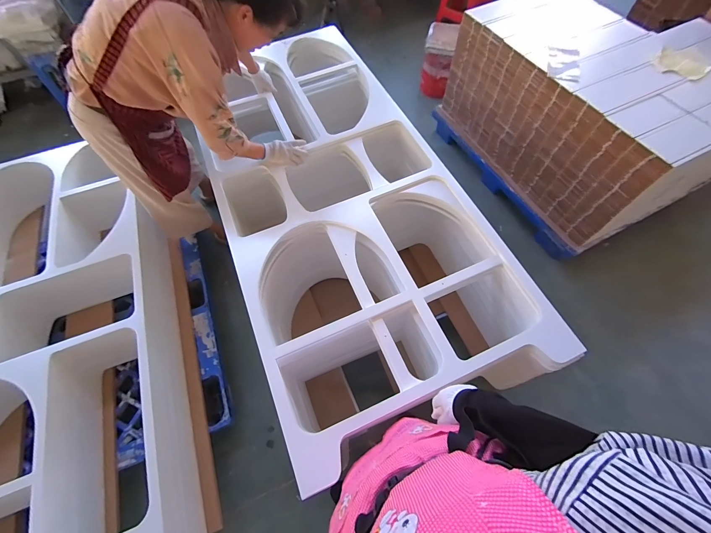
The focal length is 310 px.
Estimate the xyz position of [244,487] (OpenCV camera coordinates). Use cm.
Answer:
(-42.7, 84.7, 117.7)

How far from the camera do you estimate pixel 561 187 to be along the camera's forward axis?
1.419 m

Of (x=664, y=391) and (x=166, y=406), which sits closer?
(x=166, y=406)

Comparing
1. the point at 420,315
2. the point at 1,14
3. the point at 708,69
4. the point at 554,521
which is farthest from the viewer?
the point at 1,14

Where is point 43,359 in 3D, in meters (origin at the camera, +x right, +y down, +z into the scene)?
(-1.027, 0.307, 1.009)

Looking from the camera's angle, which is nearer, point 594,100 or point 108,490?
point 108,490

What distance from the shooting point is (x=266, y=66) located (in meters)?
1.524

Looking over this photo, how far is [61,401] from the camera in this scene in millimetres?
1013

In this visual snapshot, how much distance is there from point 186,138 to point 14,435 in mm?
1351

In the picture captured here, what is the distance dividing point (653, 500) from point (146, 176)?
1.369 meters

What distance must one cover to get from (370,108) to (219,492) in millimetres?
1580

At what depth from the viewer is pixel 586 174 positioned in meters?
1.291

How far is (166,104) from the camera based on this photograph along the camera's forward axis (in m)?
0.891

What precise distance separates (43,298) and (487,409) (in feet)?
5.408

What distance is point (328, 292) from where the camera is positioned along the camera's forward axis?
1.335 m

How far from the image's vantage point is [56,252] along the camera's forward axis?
122.9 centimetres

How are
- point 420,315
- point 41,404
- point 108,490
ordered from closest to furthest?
point 420,315 < point 41,404 < point 108,490

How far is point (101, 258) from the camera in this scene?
1.179 m

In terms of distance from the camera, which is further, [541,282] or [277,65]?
[541,282]

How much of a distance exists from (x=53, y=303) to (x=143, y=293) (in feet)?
1.564

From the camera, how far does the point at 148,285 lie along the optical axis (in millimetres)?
1190

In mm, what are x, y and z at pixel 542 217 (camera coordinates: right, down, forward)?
(951, -250, 1559)

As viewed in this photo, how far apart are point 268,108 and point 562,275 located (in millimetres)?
1626
